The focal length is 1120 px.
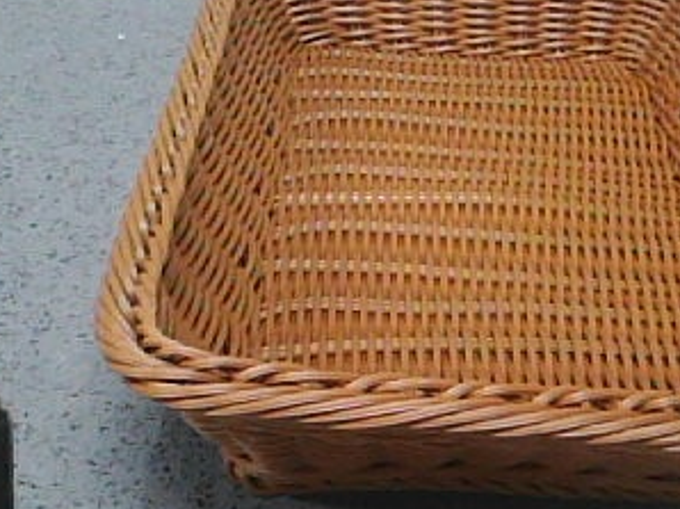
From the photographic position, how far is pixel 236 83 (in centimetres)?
44.0

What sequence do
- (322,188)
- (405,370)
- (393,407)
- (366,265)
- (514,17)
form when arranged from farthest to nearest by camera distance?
1. (514,17)
2. (322,188)
3. (366,265)
4. (405,370)
5. (393,407)

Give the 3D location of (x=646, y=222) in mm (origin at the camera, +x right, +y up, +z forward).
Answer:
(122, 13, 437)

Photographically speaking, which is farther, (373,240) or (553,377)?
(373,240)

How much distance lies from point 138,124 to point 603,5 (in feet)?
0.762

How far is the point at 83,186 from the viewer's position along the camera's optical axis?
0.455 metres

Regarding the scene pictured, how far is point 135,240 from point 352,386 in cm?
8.3

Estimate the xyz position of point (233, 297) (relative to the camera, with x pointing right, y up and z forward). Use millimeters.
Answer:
(-34, -14, 368)

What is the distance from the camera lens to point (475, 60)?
21.39 inches

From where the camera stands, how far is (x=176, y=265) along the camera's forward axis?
333mm

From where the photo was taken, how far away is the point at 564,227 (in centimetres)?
43.1

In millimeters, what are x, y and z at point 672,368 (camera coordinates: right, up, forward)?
(110, -38, 367)

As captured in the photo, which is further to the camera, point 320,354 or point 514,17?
point 514,17

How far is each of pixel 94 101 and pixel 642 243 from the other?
0.251m

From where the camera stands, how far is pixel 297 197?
436mm

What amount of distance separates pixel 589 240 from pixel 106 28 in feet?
0.925

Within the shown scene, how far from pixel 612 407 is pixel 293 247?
16.5 cm

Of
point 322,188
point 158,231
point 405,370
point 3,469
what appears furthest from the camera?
point 322,188

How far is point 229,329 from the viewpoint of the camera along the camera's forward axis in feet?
1.172

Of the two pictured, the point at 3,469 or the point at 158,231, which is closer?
the point at 3,469

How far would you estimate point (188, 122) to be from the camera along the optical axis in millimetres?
372

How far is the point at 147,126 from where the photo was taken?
1.628ft
